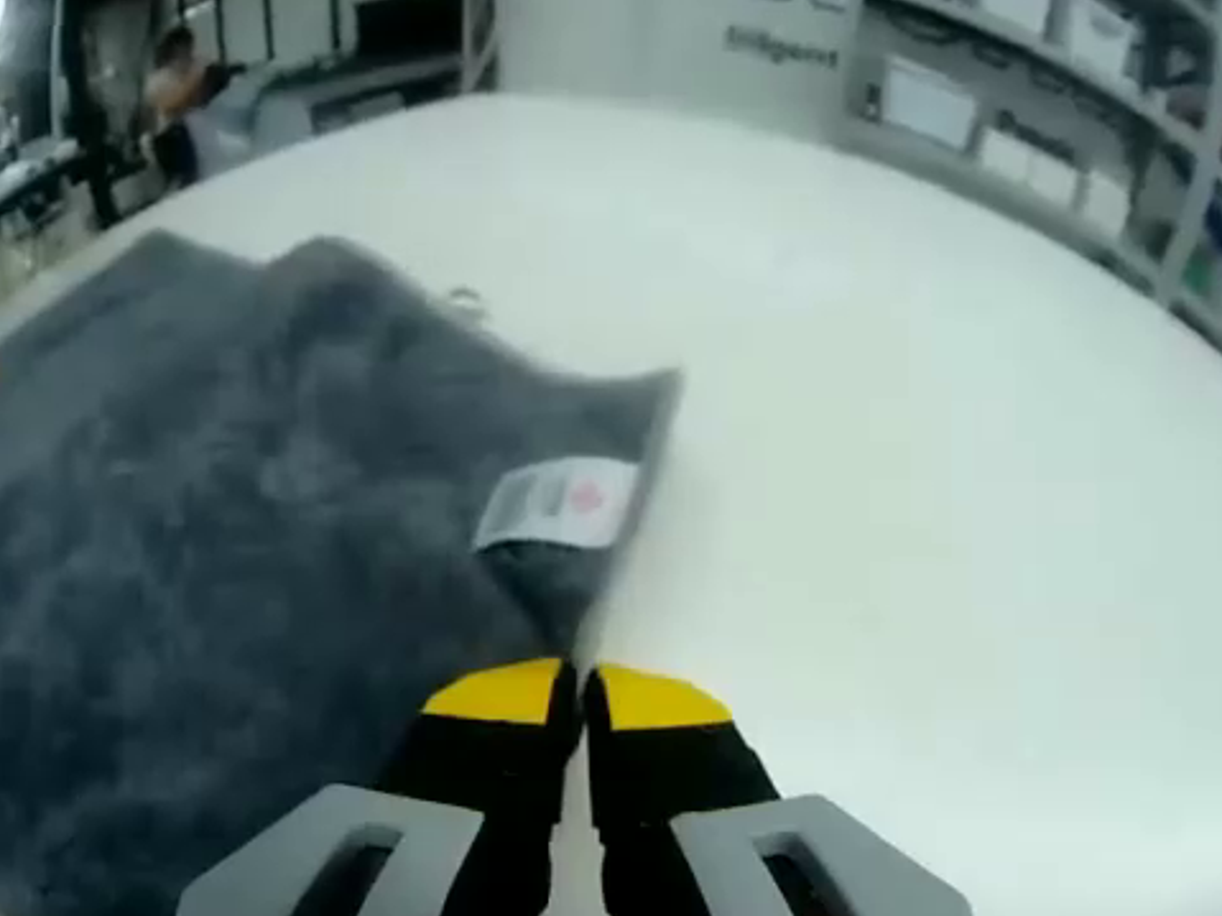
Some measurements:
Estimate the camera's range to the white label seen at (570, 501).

About 5.3 inches

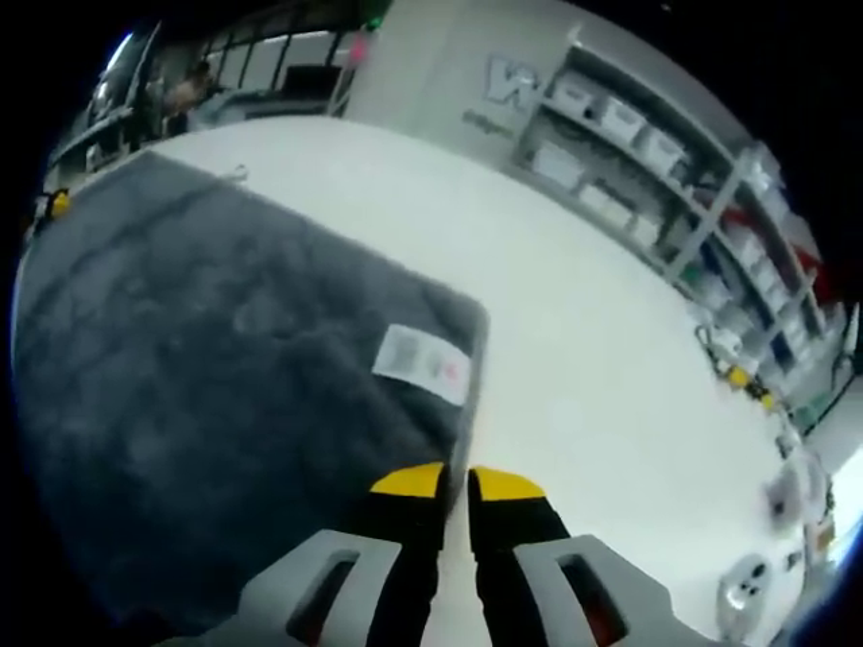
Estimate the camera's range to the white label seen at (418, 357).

About 6.0 inches

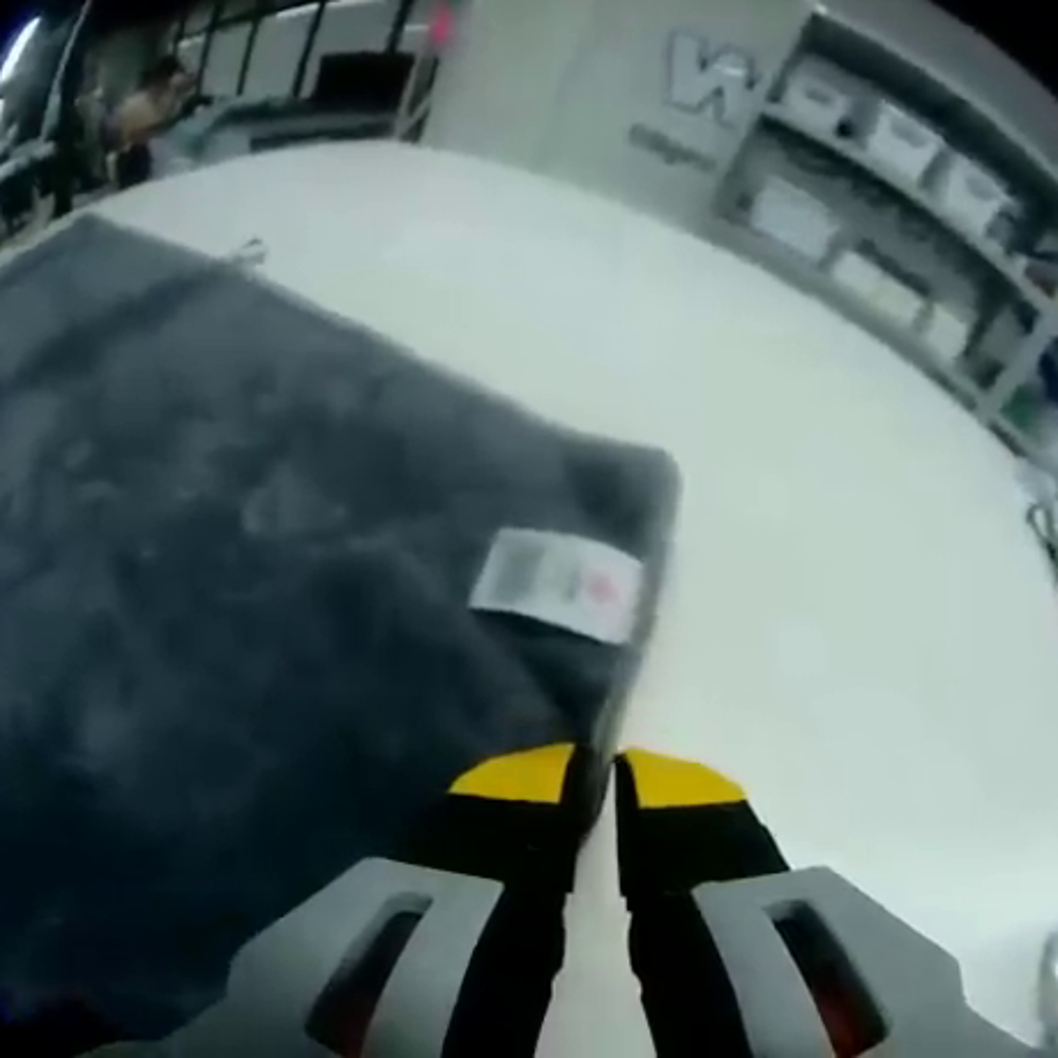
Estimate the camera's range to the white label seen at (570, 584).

About 5.9 inches

